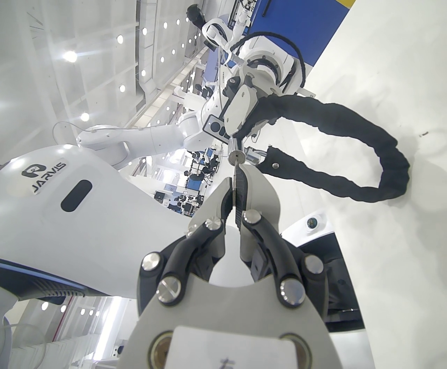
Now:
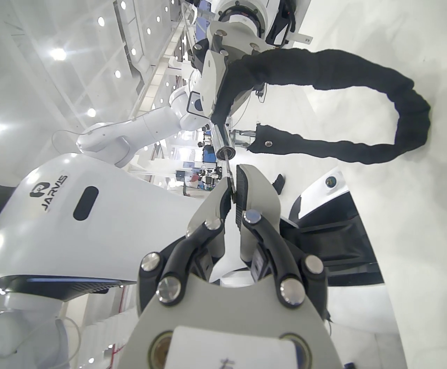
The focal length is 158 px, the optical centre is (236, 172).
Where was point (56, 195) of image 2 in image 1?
[50, 180]
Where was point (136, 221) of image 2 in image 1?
[120, 225]
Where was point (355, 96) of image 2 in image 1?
[342, 147]
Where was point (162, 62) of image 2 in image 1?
[167, 88]
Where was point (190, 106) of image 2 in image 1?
[206, 126]
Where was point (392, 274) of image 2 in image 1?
[370, 312]
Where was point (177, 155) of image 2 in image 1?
[160, 176]
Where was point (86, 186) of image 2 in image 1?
[81, 179]
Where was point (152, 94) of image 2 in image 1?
[151, 114]
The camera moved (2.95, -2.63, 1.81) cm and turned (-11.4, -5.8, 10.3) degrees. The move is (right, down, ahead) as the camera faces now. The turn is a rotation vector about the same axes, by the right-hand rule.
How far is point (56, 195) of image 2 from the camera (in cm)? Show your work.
Same point in image 1: (50, 180)
Lens distortion: small
Without the rotation = (50, 180) rotated by (11.4, 5.8, -10.3) degrees = (87, 178)
Shift in x = 87 - 56 = 31 px
Pixels from centre = 87 - 236 = -149 px
Depth = (focal length × move right - pixels from centre × move ahead) / shift = (158 × 2.95 - (-149) × 1.81) / 31 = (466.1 - (-269.69)) / 31 = 735.79 / 31 = 23.7 cm
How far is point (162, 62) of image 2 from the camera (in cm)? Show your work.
Same point in image 1: (167, 88)
Lens distortion: small
Without the rotation = (167, 88) rotated by (11.4, 5.8, -10.3) degrees = (160, 62)
Shift in x = 160 - 162 = -2 px, too small to triangulate
Estimated depth ≈ 495.7 cm
